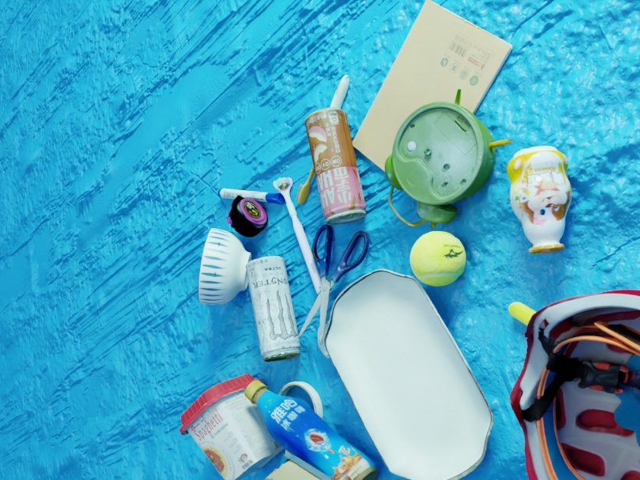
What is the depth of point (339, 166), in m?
0.92
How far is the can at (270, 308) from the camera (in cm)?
102.5
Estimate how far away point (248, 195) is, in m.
1.09
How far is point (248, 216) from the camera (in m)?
1.05
